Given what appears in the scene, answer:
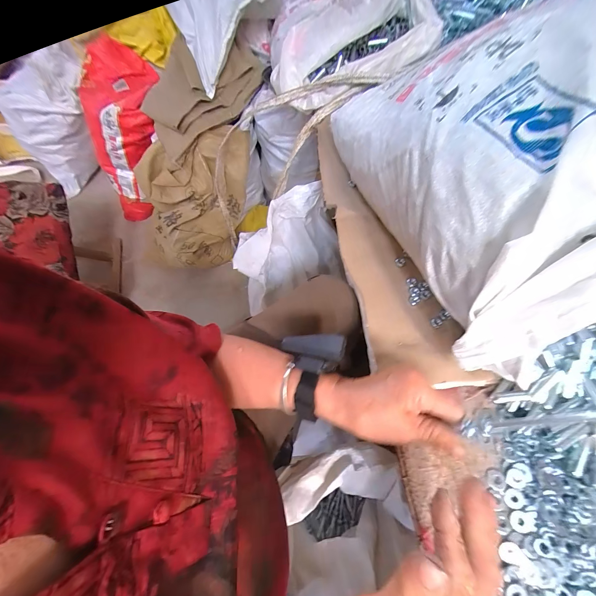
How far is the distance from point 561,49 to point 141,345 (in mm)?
439

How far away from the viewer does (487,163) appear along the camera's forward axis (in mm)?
235

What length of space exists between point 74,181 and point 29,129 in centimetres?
19.1

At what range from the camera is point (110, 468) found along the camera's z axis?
16.8 centimetres

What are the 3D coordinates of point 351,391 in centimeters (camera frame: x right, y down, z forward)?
(5.4, 9.4, 26.3)

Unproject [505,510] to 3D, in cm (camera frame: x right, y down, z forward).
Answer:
(21.8, 22.4, 27.5)

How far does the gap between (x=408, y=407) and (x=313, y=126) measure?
592 millimetres

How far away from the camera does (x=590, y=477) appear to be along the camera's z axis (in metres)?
0.274

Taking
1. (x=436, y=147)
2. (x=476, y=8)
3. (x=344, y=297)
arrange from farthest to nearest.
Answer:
(x=476, y=8)
(x=344, y=297)
(x=436, y=147)

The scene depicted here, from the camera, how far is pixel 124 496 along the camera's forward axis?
171mm

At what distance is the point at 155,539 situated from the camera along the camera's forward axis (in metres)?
0.178

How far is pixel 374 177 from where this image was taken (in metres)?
0.379

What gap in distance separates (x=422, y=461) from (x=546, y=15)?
0.467 metres

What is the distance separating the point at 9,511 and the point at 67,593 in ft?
0.167

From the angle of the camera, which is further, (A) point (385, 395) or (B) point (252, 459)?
(B) point (252, 459)

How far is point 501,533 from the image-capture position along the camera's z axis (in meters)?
0.267

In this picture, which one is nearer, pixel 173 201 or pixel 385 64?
pixel 385 64

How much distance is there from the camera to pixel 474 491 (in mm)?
190

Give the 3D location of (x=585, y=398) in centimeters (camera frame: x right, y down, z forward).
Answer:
(31.3, 10.9, 28.3)

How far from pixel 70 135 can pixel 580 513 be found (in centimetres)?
150.0

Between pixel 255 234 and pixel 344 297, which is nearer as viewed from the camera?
pixel 344 297

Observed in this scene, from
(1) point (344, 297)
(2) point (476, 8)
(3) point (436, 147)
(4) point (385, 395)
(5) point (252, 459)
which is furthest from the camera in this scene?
(2) point (476, 8)

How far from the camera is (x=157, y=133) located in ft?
2.317
